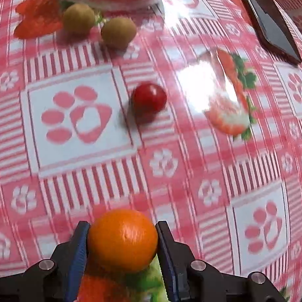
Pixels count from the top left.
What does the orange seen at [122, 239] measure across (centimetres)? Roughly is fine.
roughly 4 centimetres
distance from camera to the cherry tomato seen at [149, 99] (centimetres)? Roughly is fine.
I'd say 12 centimetres.
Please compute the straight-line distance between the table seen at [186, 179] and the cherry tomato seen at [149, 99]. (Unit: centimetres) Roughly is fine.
Just about 6 centimetres.
